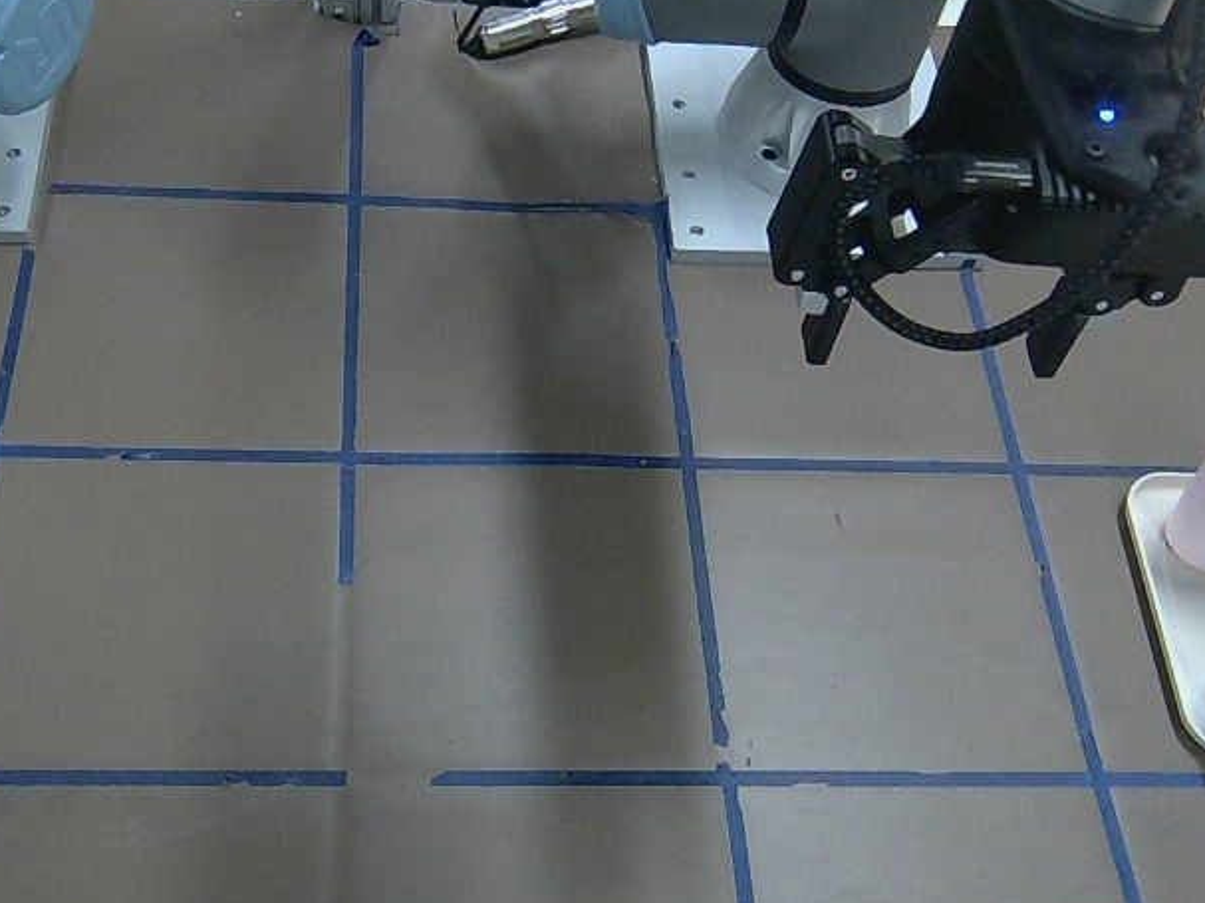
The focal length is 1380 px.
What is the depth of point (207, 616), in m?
0.903
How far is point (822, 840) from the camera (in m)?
0.843
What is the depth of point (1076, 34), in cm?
39.8
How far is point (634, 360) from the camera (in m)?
1.029
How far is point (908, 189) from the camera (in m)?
0.480
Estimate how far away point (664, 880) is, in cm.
82.9
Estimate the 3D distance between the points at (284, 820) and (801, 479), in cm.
43.5
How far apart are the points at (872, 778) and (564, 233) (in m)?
0.484
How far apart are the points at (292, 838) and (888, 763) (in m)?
0.375
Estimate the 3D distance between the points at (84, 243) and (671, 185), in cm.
46.0
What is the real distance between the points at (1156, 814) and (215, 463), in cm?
65.2
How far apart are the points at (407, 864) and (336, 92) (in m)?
0.660
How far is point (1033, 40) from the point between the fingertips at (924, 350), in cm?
17.2
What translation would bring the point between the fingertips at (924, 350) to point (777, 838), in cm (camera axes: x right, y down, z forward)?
0.8, 25.2, 28.7
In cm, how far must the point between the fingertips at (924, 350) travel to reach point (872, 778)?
38.8
